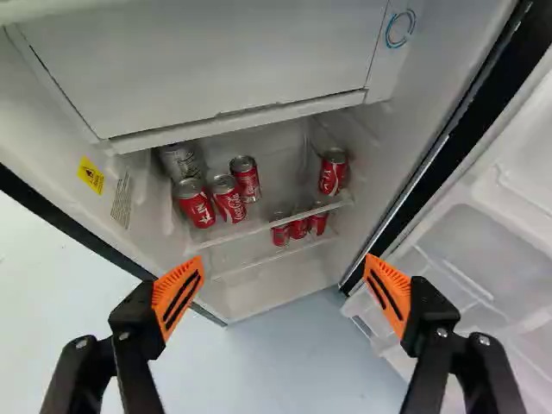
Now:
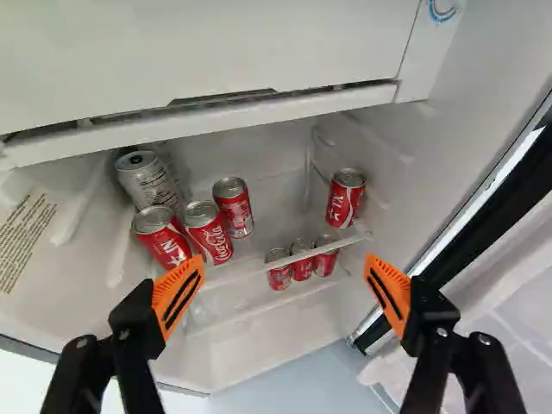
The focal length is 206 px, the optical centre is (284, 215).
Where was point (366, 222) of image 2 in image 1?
[349, 190]
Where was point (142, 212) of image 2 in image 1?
[181, 183]
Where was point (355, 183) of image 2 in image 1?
[340, 160]
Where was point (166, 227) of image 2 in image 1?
[199, 194]
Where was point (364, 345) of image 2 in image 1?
[347, 289]
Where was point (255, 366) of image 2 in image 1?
[262, 304]
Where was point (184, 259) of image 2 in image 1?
[210, 218]
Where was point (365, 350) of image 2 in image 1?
[348, 293]
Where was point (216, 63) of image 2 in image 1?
[243, 90]
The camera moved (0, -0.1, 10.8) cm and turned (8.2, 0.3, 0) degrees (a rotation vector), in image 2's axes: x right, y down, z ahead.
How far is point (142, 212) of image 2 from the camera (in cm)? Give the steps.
Match in image 1: (181, 183)
Lens distortion: small
With the camera's turn undone = (181, 183) rotated by (-8.2, -0.3, 0) degrees = (181, 213)
Shift in x = 181 - 142 = 39 px
Pixels from centre = 181 - 284 = -103 px
Depth = (focal length * move right - pixels from centre * move ahead) / shift = (206 * 0 - (-103) * 10.8) / 39 = (0 - (-1112.4)) / 39 = 1112.4 / 39 = 28.5 cm
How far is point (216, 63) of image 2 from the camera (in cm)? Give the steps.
Match in image 1: (243, 90)
Lens distortion: small
With the camera's turn undone = (243, 90) rotated by (-8.2, -0.3, 0) degrees = (245, 127)
Shift in y = 127 - 63 = 64 px
Pixels from centre = 127 - 215 = -88 px
Depth = (focal length * move down - pixels from centre * move ahead) / shift = (206 * (-0.1) - (-88) * 10.8) / 64 = (-20.6 - (-950.4)) / 64 = 929.8 / 64 = 14.5 cm
